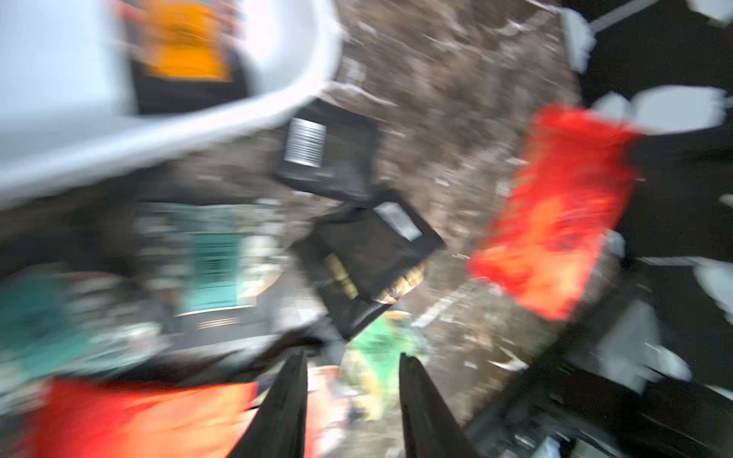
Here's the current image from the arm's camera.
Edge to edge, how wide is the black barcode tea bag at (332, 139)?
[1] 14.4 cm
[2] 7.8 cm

2

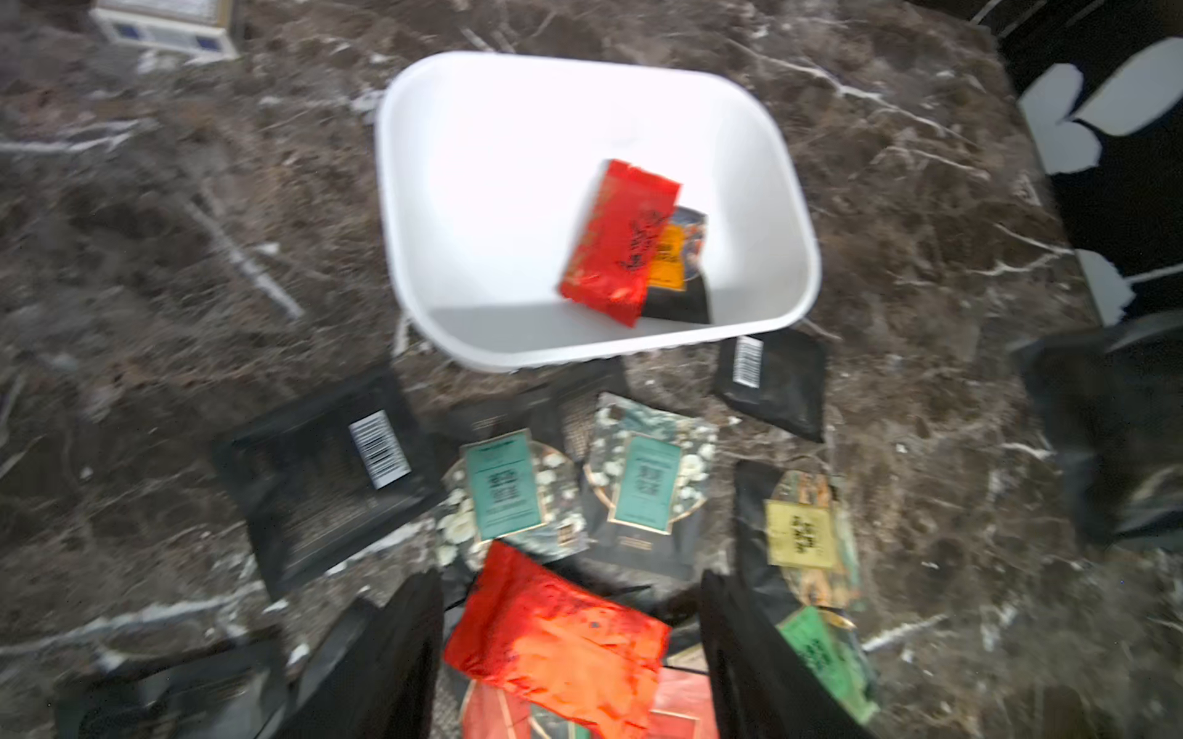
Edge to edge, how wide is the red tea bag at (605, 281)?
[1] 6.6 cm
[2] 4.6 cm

2

